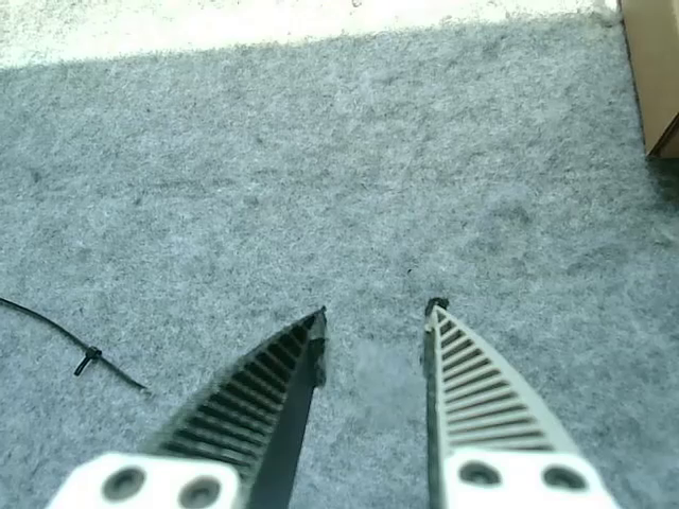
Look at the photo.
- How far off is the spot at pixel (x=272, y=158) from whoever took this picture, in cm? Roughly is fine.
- around 23cm
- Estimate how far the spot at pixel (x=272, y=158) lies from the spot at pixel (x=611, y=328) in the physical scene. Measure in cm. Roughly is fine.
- around 16cm
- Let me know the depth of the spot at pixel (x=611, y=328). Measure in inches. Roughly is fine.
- around 7in
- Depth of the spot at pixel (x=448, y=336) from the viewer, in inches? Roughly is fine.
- around 5in
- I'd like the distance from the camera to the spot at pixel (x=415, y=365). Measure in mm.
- around 186mm
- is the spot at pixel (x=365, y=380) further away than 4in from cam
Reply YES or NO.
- YES
